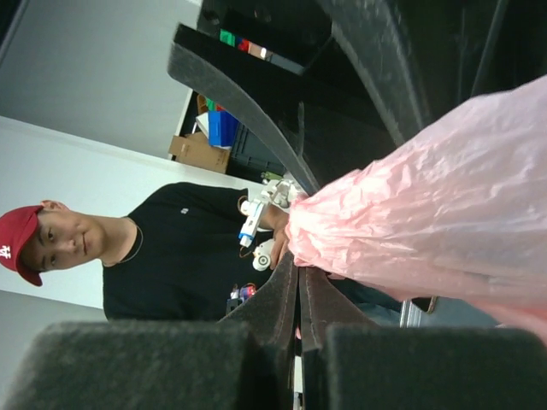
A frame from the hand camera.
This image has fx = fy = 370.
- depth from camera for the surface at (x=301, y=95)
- Approximately 14.3 centimetres.
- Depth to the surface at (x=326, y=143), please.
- I'd say 13.9 centimetres.
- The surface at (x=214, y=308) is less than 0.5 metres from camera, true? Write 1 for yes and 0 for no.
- 0
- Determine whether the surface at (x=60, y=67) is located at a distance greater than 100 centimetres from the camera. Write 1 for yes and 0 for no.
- 1
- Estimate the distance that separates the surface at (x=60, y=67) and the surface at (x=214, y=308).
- roughly 202.7 centimetres
